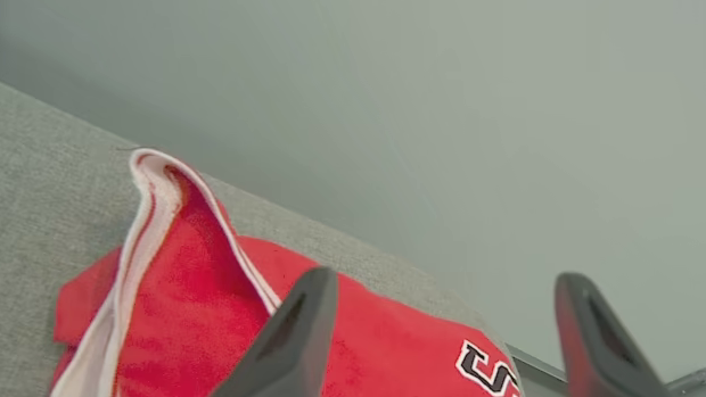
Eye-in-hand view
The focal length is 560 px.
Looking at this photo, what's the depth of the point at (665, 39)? Around 0.432 meters
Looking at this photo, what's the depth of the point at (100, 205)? Around 0.239 meters
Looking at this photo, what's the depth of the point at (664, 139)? Around 0.498 meters
